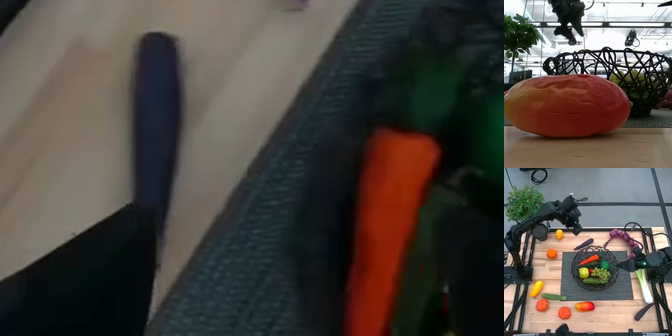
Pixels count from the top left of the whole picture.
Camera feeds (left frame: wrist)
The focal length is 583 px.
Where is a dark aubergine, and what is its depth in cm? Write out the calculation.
Position in the image: (155, 117)
Edge pixels: (131, 134), (179, 136)
Apparent span = √((179 − 131)² + (136 − 134)²) = 48 px
Real span ≈ 2.8 cm
Distance from the camera = focal length × real span ÷ apparent span = 583 × 2.8 ÷ 48 = 34.0 cm
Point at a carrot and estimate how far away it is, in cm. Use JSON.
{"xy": [386, 236], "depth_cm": 32.6}
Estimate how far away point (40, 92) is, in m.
0.357
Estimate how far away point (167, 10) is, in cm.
38.1
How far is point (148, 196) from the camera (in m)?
0.332
